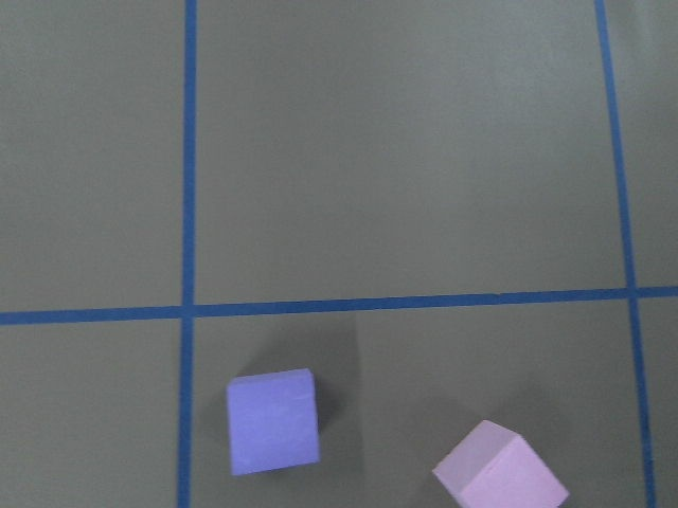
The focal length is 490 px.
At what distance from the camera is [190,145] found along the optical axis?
416mm

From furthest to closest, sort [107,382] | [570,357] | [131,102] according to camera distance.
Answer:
[570,357] → [131,102] → [107,382]

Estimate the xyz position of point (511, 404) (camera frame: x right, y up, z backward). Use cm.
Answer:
(15.1, -13.0, -43.0)

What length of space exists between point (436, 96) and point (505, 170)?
0.308 ft

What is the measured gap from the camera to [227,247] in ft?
1.35

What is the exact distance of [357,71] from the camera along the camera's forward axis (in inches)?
17.60

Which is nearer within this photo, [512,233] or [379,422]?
[379,422]

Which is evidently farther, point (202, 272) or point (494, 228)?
point (494, 228)

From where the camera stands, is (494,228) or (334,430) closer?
(334,430)

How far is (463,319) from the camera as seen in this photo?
0.43 meters

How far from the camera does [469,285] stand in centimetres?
43.8

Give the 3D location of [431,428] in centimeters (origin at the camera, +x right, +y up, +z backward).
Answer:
(7.9, -14.6, -41.8)

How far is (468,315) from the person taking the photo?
1.423ft

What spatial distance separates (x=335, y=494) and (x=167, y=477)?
0.13 m

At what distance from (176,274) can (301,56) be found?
8.73 inches

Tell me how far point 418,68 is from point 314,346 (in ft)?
0.89

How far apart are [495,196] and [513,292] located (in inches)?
3.52

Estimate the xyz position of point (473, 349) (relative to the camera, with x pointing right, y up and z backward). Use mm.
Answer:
(117, -82, -431)

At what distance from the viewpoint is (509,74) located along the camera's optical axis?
469 mm

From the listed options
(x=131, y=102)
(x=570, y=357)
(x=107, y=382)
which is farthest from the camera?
(x=570, y=357)

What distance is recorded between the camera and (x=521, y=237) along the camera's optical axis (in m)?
0.45

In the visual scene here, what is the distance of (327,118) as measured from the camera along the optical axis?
0.44 meters

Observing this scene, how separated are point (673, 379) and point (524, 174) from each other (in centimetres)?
23.6
